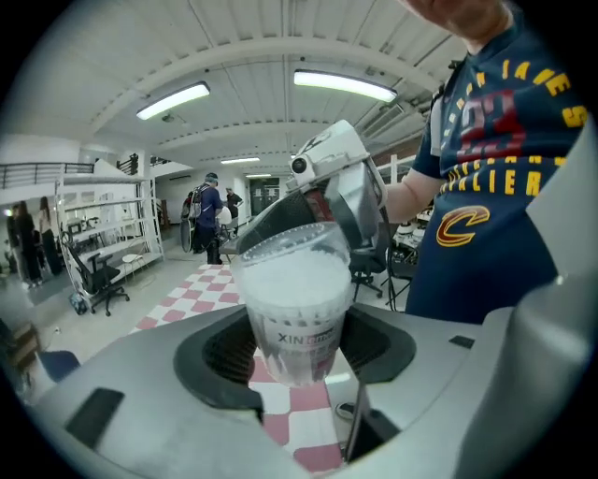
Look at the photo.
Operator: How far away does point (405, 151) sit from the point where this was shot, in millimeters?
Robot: 2611 millimeters, roughly.
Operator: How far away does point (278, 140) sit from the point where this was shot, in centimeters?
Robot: 367.7 centimeters.
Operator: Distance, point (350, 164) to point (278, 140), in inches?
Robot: Close to 178.7 inches.
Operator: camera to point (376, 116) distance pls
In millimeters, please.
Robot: That's 2147 millimeters.
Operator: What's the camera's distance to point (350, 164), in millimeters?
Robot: Maybe 124 millimeters.
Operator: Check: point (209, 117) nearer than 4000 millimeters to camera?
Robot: Yes
